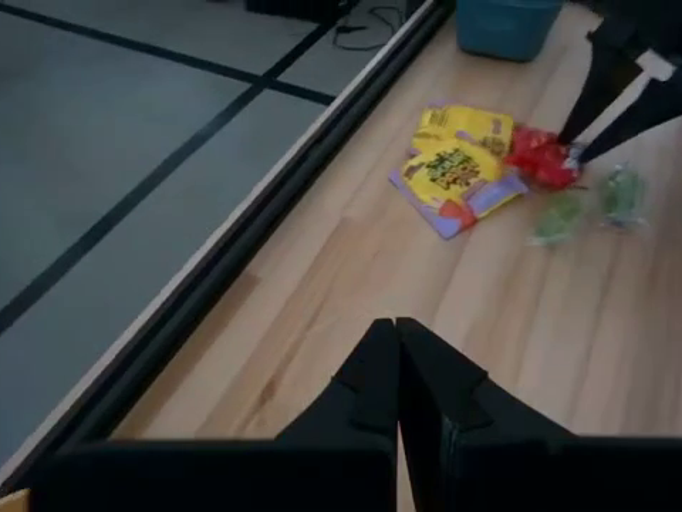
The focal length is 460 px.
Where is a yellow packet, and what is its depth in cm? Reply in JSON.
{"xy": [453, 121], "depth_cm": 39.5}
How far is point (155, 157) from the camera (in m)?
1.692
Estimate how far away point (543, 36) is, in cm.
44.7
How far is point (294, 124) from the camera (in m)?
1.762
